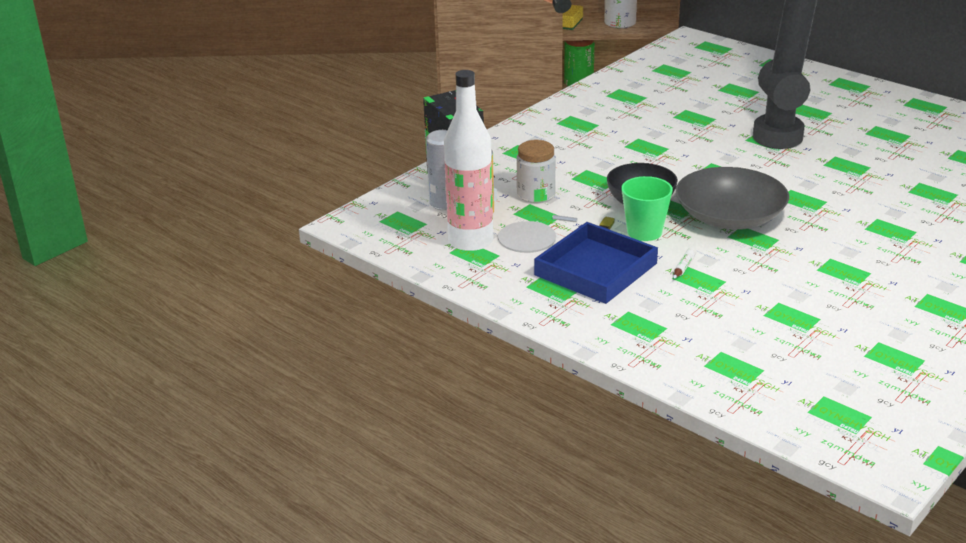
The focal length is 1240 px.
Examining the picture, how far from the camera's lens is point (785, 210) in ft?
7.089

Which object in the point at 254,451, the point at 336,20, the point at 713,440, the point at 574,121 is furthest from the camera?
the point at 336,20

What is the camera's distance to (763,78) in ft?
7.663

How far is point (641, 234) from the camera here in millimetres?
2076

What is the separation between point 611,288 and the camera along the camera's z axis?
1926mm

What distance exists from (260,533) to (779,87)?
152.1cm

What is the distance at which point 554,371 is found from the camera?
334.3cm

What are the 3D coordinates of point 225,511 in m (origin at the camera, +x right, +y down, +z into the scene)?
(-0.604, 0.563, 2.917)

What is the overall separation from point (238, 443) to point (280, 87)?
2.186m

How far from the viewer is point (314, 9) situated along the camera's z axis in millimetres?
5143

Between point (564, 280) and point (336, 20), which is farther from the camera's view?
point (336, 20)

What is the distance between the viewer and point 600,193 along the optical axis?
2227 mm

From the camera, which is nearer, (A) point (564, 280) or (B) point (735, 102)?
(A) point (564, 280)

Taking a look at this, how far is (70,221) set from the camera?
3.902 metres

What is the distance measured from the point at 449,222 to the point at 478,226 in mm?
53

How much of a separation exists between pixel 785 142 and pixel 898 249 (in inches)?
15.02

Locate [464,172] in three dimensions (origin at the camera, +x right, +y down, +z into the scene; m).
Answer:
(-0.030, -0.159, 1.995)
